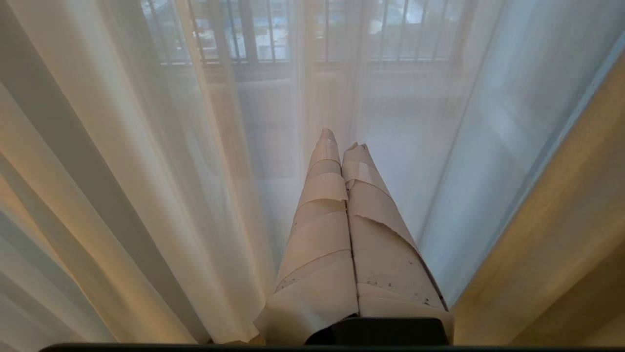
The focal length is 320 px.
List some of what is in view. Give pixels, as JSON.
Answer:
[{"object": "thin white sheer curtain", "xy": [146, 171]}]

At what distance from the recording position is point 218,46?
487 mm
